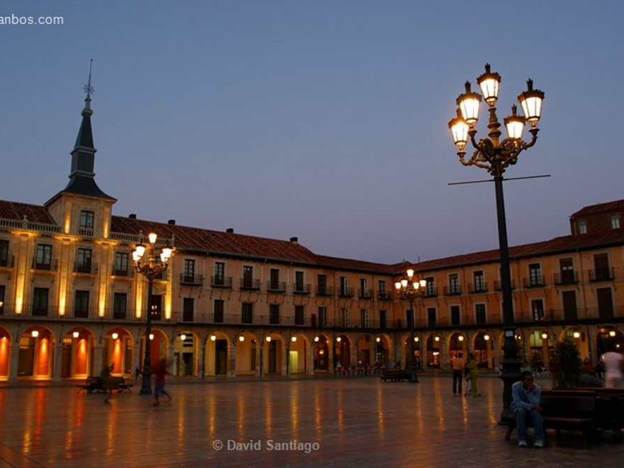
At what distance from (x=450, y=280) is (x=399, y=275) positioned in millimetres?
5608

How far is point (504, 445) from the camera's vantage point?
8.58 metres

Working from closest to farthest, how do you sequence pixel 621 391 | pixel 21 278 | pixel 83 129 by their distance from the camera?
pixel 621 391 → pixel 21 278 → pixel 83 129

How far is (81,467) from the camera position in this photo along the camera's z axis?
23.7 feet

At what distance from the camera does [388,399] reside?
1825 cm

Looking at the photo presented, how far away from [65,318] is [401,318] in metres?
28.8

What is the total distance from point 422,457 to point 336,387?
19.5 meters

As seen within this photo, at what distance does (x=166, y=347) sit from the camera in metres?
38.8

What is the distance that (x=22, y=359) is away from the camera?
35.8 m

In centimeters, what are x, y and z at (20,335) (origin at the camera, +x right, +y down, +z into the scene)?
(-1706, 592, 3351)

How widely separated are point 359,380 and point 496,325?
15.1 m

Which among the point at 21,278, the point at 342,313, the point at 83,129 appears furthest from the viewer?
the point at 342,313

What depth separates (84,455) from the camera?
806 cm

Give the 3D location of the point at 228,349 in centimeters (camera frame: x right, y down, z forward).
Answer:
(-600, 836, 4155)

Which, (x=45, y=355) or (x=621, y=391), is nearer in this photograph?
(x=621, y=391)

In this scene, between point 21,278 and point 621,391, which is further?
point 21,278

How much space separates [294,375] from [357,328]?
8.58 metres

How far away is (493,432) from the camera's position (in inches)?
395

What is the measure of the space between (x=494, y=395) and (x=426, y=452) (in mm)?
12704

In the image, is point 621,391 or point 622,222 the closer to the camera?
point 621,391

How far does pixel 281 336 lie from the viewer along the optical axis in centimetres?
4456

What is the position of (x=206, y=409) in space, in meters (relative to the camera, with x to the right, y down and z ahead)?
(-2.73, 4.57, 14.96)

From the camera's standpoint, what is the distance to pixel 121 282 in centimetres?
3795
